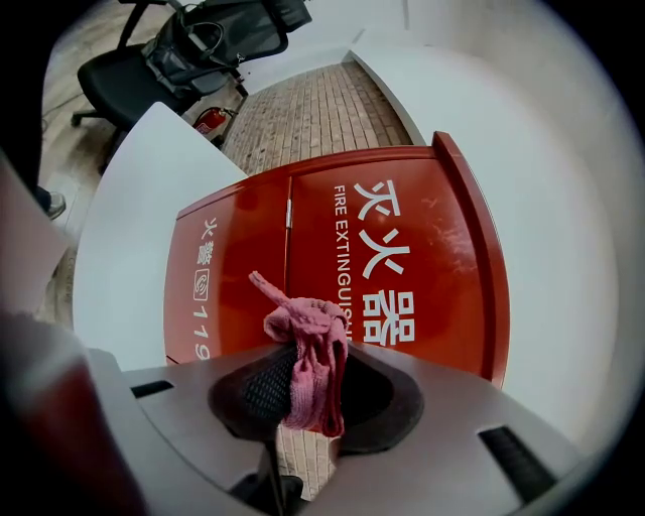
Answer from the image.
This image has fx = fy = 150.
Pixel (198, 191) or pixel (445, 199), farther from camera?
pixel (198, 191)
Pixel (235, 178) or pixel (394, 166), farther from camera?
pixel (235, 178)
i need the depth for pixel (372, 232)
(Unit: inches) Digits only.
5.4
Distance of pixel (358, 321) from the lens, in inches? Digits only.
4.9
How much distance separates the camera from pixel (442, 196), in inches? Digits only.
4.8
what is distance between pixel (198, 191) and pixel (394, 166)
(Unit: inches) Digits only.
18.1
